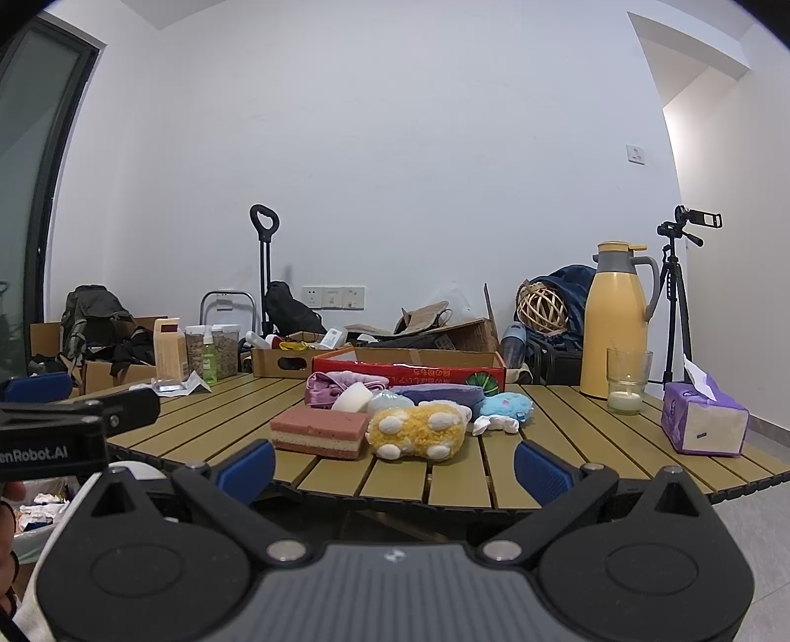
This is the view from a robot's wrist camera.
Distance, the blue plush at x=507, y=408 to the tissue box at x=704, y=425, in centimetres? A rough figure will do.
27
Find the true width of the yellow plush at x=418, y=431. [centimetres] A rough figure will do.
6
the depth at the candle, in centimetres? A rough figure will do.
52
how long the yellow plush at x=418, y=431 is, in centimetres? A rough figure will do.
10
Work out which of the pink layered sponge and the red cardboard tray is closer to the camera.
pink layered sponge
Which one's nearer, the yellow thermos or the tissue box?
tissue box
